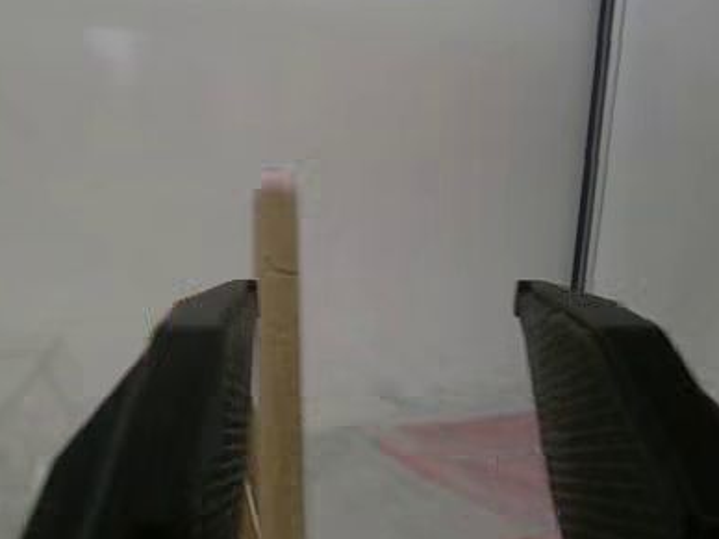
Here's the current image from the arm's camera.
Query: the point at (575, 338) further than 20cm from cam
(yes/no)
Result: No.
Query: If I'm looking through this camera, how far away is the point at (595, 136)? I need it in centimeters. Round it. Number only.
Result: 94
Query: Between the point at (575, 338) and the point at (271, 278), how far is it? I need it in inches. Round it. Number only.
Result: 2
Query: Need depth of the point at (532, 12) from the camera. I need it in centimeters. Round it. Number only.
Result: 85
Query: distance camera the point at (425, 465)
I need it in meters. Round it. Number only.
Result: 0.57
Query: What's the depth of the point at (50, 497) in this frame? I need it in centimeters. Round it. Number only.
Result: 7
